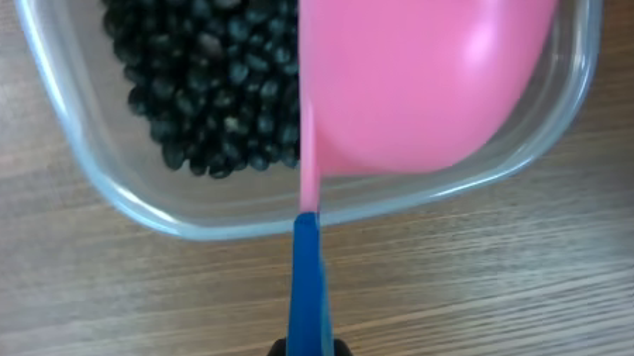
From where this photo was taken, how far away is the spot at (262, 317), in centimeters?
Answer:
about 24.5 centimeters
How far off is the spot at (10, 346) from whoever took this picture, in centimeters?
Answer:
about 23.8 centimeters
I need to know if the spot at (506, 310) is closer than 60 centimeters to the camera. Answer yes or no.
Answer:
yes
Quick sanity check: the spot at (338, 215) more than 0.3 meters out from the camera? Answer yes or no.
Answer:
no
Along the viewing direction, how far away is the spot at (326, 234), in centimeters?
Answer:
about 23.2 centimeters
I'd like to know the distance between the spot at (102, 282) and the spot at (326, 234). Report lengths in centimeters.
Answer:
about 11.7 centimeters
